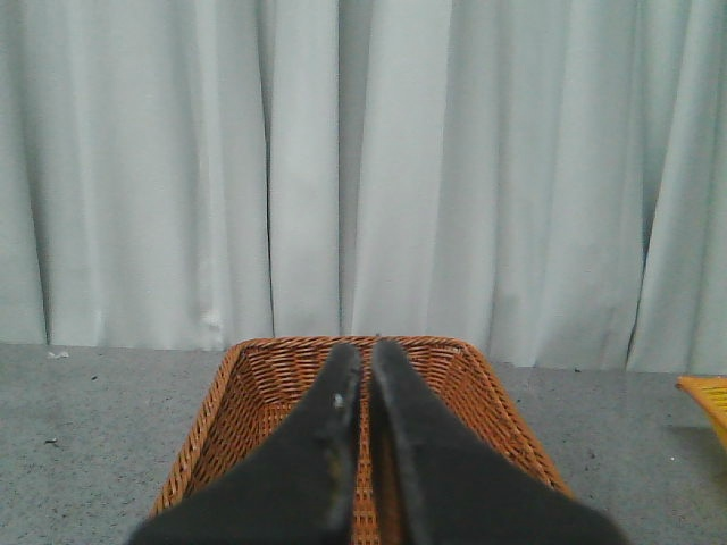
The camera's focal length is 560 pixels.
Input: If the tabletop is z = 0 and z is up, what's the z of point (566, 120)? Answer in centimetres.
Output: 29.2 centimeters
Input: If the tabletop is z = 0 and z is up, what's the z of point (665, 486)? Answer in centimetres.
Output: 0.0 centimeters
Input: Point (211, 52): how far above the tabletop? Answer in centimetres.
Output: 35.0 centimeters
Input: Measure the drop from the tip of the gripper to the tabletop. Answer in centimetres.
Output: 22.3 centimeters
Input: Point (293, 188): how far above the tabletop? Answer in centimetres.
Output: 20.7 centimeters
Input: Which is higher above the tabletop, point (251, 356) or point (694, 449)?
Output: Point (251, 356)
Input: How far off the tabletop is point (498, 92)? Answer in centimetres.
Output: 32.1 centimeters
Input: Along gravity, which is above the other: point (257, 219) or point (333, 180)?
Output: Point (333, 180)
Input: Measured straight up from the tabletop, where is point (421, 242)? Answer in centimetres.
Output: 15.0 centimeters
